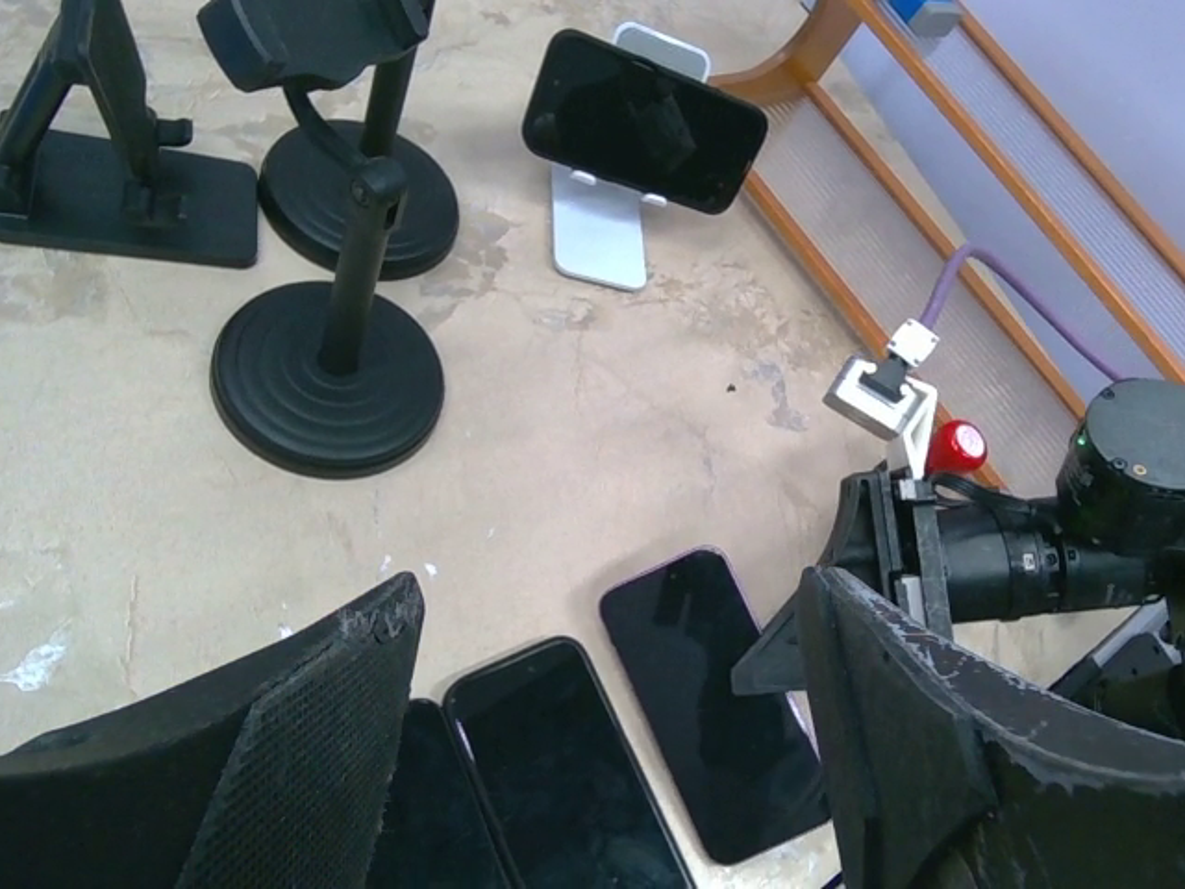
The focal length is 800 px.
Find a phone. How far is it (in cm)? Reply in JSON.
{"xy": [624, 121], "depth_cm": 49.0}
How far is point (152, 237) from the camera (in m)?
0.398
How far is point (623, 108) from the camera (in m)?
0.484
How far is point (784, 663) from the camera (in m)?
0.385
